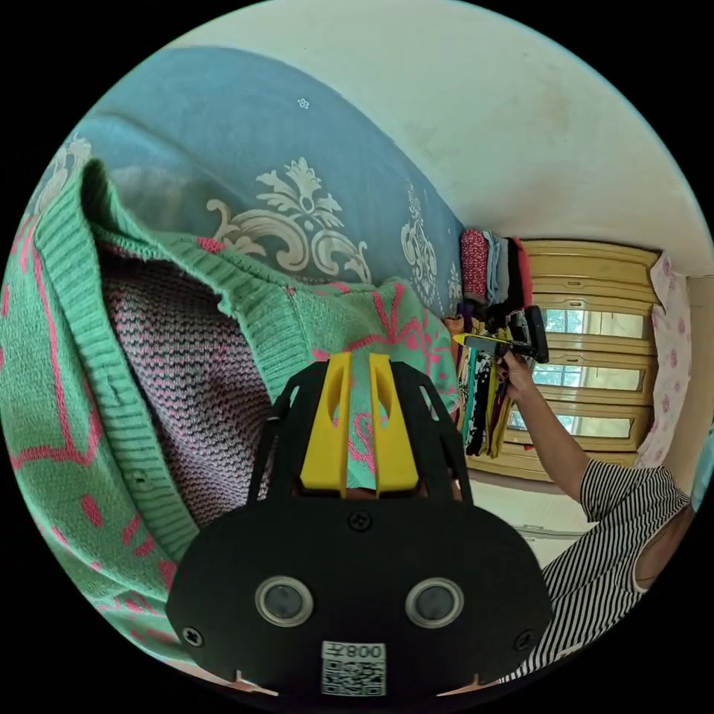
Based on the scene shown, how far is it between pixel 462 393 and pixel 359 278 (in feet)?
1.767

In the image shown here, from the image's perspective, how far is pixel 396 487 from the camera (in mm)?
62

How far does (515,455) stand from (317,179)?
2.239 m

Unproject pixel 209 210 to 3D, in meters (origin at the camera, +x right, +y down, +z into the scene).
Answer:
(-0.140, -0.141, 0.130)

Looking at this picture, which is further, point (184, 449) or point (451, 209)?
point (451, 209)

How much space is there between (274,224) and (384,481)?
0.832 feet

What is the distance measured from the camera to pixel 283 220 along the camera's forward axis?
0.198 metres

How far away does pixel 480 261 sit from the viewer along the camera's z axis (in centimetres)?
86.6

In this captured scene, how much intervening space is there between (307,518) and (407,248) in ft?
1.747

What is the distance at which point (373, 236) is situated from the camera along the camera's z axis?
0.339 m

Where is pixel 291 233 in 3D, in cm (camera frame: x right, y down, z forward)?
(-8.1, -15.2, 20.9)

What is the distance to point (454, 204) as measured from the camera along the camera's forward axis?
779mm

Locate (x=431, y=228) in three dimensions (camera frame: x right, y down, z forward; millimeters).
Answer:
(234, -447, 588)

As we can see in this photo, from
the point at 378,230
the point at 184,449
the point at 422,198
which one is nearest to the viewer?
the point at 184,449

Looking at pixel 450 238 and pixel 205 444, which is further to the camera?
pixel 450 238

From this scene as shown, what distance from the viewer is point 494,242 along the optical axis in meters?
0.848

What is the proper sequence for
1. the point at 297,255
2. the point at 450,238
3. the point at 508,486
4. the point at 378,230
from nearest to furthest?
the point at 297,255 < the point at 378,230 < the point at 450,238 < the point at 508,486

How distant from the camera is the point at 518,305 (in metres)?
0.913

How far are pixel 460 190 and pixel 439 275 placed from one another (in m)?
0.463

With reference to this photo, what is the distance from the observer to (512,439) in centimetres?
149.4

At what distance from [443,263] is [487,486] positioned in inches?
82.38

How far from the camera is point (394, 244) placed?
401mm

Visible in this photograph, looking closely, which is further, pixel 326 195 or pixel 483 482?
pixel 483 482
